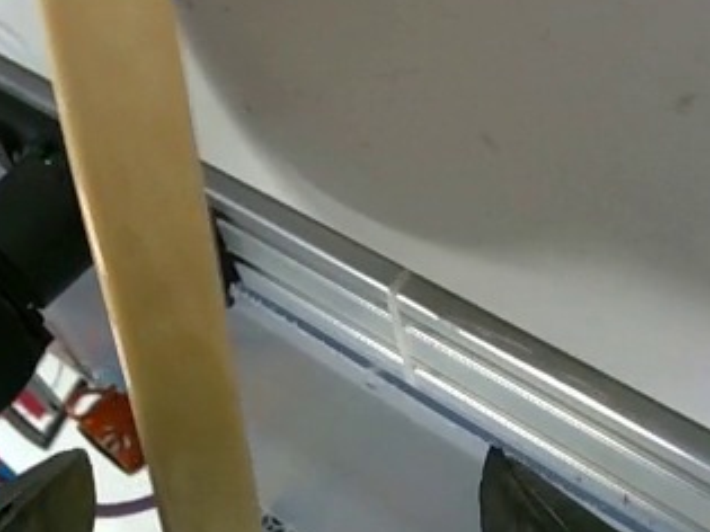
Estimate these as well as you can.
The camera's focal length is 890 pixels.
Q1. I'd like to know which is nearer the camera: the spot at (122, 192) or the spot at (566, 163).
A1. spot at (122, 192)

Q2. Quick one: the spot at (517, 16) or the plate at (129, 163), which is farther out from the camera?
A2. spot at (517, 16)

Q3. Depth to the spot at (109, 431), please. Report lengths in centimetres. Digits only.
A3. 83.1

Q4. I want to know how far the spot at (476, 120) is from the camera. Report lengths in centimetres. Digits only.
A4. 22.9

Q5. What depth would a depth sensor at the camera report for the spot at (681, 269)? Report lengths in centimetres. Digits only.
A5. 21.4

Q6. The spot at (440, 185) is how far from the camera? Report lengths in centimetres. Digits only.
A6. 26.0

Q7. Estimate the real-world distance between the spot at (109, 431) and the plate at (129, 163). Report lengths in centimetres. Digits only.
A7. 75.9

